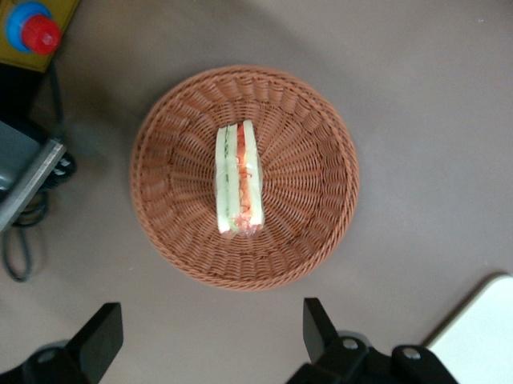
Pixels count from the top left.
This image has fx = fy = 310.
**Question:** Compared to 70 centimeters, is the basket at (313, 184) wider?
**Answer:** No.

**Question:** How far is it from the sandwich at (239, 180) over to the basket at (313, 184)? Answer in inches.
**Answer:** 5.0 inches.

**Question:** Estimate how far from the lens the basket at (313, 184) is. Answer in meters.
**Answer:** 0.437 meters.

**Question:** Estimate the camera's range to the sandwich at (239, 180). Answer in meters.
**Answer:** 0.355 meters.

